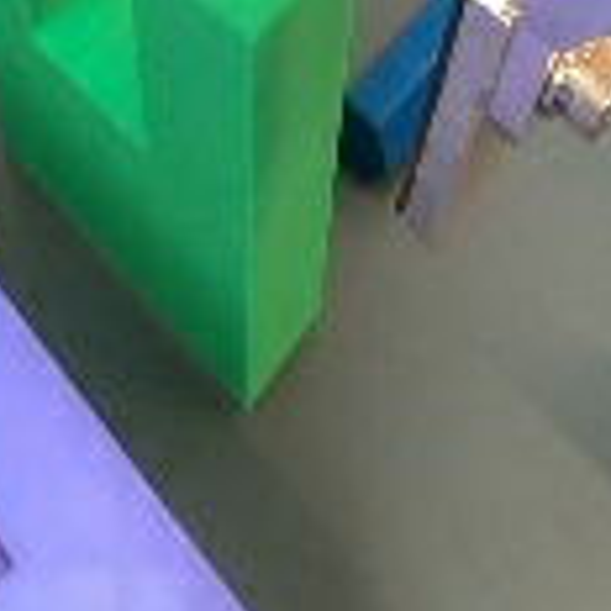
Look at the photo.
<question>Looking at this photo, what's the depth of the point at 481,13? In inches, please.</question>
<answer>It's roughly 4.3in from the lens.</answer>
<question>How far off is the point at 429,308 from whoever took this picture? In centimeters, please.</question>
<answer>I'd say 22.7cm.</answer>
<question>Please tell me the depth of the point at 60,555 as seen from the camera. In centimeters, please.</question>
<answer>I'd say 14.0cm.</answer>
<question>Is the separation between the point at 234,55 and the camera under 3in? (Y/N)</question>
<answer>N</answer>
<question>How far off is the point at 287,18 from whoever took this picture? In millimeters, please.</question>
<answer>Somewhere near 134mm.</answer>
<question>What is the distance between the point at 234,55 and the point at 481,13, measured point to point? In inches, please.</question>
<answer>Around 1.7in.</answer>
